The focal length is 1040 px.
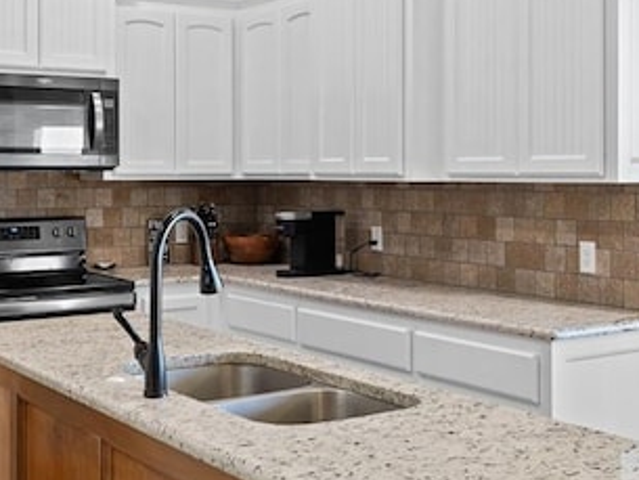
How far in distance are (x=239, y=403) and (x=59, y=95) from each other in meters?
2.68

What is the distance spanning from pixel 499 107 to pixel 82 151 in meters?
1.92

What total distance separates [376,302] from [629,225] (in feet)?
3.17

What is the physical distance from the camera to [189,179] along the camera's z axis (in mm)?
5406

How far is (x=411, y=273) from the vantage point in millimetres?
4865

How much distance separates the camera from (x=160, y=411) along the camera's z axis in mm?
2042

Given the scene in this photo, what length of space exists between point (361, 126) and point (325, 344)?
93 cm

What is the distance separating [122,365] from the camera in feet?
8.21

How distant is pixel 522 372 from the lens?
11.4 feet

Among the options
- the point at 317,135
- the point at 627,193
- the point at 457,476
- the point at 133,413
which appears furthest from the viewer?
the point at 317,135

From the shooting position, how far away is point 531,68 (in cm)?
377

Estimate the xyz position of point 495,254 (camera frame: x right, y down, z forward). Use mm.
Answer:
(728, 58, 4443)

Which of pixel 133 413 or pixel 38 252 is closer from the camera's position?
pixel 133 413

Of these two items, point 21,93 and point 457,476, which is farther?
point 21,93

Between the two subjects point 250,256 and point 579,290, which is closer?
point 579,290

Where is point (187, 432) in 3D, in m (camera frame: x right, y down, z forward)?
(-0.24, 0.35, 1.89)

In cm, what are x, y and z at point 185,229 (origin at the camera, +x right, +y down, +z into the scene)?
(-72, -6, 553)

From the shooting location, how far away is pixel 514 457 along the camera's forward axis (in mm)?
1785

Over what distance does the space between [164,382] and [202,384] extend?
484mm

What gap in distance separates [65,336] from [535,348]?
1.51 m

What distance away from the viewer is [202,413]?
203cm

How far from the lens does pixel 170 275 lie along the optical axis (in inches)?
192

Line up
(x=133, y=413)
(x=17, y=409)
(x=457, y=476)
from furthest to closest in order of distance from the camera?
(x=17, y=409) > (x=133, y=413) > (x=457, y=476)
